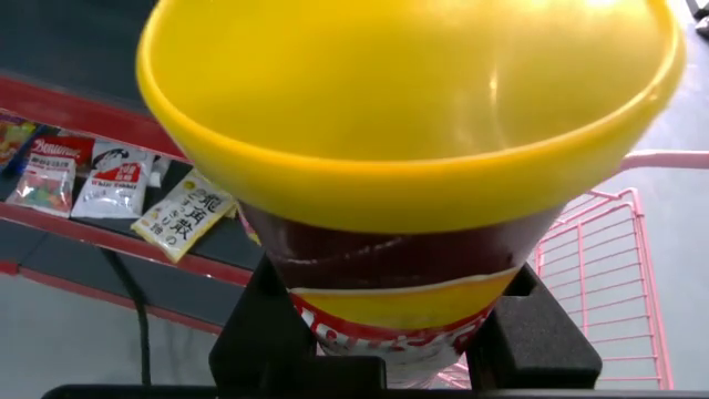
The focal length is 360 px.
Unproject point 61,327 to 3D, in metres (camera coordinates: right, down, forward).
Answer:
(-0.820, 0.357, 1.044)

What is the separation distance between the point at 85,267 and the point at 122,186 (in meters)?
0.492

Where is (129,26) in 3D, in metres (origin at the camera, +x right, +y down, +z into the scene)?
(-0.265, -0.208, 0.437)

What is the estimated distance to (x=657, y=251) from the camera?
5.046 ft

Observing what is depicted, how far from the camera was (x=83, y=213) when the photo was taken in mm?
733

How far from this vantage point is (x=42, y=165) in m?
0.754

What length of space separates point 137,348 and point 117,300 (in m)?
0.146

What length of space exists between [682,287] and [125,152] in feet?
6.471

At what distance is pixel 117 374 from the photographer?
3.318ft

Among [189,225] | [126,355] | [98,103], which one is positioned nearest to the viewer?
[98,103]

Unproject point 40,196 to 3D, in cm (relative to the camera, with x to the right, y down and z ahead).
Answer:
(-62.4, -0.9, 74.0)

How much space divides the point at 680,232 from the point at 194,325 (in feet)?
6.435

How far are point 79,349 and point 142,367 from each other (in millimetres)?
185

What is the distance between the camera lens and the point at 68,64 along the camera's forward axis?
39.3 cm

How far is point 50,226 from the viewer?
751 mm

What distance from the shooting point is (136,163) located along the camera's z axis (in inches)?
29.81

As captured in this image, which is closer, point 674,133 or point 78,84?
point 78,84

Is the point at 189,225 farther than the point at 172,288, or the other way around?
the point at 172,288

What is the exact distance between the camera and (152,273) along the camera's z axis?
1075 millimetres

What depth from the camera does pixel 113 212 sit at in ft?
2.404

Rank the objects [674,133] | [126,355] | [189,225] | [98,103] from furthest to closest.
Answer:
[674,133]
[126,355]
[189,225]
[98,103]

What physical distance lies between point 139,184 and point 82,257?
0.521 meters

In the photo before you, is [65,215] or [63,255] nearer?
[65,215]
